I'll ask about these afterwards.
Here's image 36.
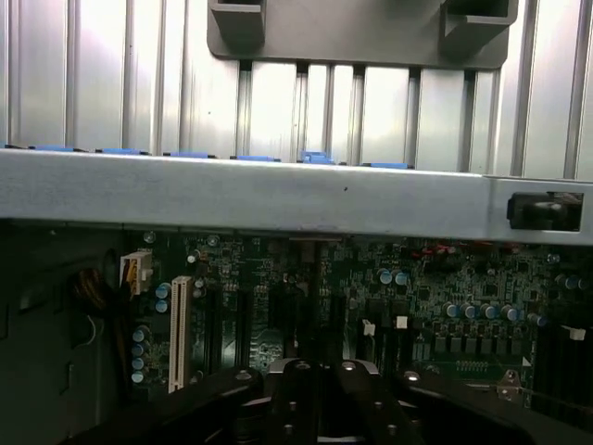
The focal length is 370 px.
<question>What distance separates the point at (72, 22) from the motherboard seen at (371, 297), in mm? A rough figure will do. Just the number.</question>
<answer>279</answer>
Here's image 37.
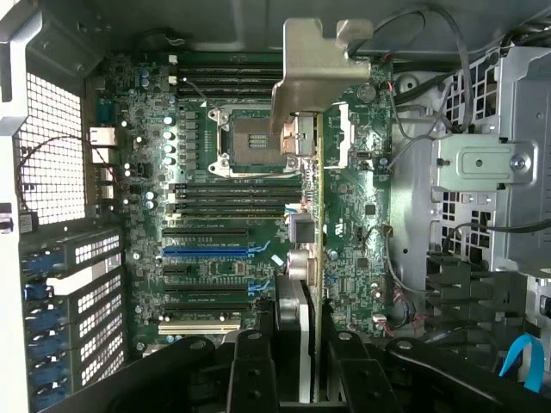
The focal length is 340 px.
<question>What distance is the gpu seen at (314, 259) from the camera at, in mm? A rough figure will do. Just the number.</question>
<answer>134</answer>
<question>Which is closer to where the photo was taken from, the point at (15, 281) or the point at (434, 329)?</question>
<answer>point at (15, 281)</answer>
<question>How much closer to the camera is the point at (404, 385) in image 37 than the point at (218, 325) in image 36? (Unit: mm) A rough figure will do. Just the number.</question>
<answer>147</answer>
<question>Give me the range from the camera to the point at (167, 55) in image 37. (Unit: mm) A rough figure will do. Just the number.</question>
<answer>346</answer>
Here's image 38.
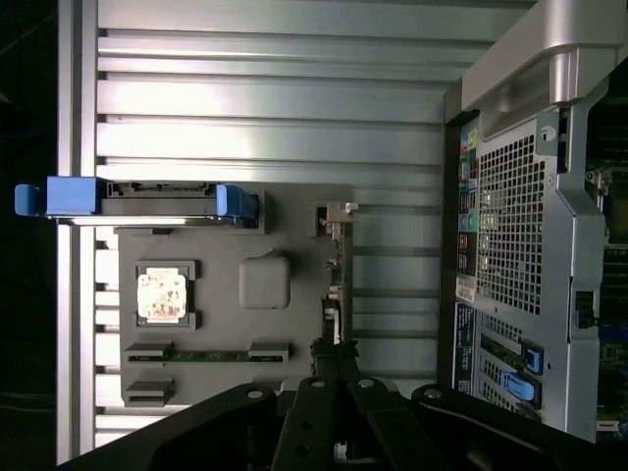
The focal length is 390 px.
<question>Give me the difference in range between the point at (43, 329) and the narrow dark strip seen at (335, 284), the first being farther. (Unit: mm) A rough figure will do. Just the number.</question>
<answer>917</answer>
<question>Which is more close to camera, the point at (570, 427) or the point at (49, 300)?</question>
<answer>point at (570, 427)</answer>
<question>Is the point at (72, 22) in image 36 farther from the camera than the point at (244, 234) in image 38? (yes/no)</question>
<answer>No</answer>
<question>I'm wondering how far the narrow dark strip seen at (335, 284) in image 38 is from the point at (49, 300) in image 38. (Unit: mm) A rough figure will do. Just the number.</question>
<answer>1254</answer>
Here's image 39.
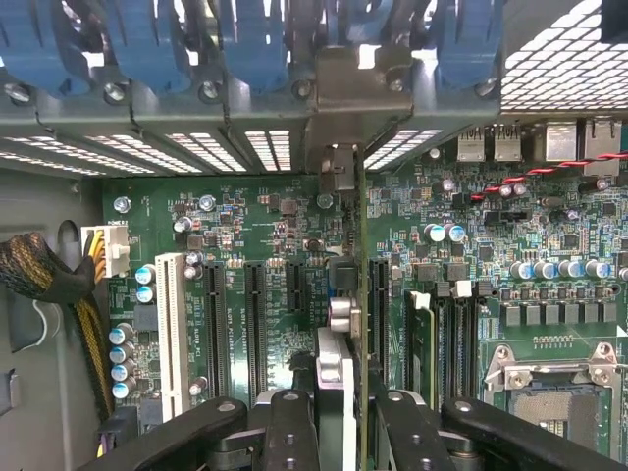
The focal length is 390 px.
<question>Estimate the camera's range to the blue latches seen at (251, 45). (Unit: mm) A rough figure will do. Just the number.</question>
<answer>71</answer>
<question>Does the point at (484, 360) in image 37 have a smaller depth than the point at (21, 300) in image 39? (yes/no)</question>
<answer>No</answer>
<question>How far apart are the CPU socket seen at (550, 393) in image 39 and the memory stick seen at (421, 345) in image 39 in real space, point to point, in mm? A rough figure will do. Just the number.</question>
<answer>81</answer>
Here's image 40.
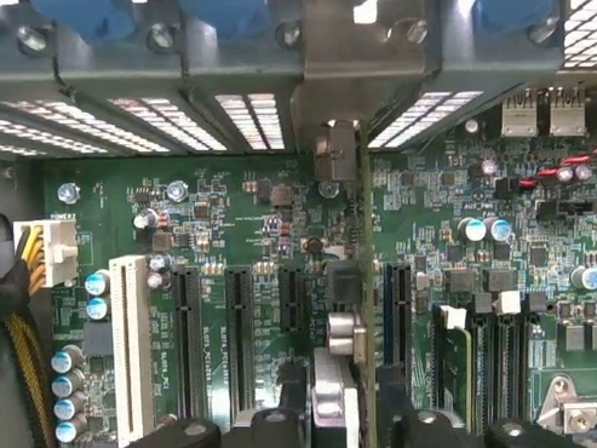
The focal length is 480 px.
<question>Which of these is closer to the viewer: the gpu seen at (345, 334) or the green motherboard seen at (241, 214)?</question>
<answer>gpu</answer>
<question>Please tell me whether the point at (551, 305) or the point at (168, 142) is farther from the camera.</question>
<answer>point at (551, 305)</answer>
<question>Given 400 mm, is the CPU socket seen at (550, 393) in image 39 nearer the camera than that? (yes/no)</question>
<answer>Yes</answer>
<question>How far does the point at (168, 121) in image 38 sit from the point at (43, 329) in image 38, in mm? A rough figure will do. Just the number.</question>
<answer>1178</answer>
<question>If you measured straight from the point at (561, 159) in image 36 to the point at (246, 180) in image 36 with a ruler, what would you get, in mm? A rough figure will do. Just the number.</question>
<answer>270</answer>
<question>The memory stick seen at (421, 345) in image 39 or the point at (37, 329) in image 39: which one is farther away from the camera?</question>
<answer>memory stick seen at (421, 345) in image 39</answer>
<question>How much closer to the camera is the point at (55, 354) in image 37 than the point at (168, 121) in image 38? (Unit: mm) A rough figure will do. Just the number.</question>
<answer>111</answer>
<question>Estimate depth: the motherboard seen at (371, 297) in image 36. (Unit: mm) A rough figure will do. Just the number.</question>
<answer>245</answer>
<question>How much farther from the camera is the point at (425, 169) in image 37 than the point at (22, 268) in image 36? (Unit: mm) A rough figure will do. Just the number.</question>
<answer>233</answer>
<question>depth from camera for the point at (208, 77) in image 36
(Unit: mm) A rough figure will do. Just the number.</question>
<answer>255</answer>
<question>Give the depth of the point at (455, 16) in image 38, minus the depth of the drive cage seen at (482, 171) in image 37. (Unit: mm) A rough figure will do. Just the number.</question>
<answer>69</answer>
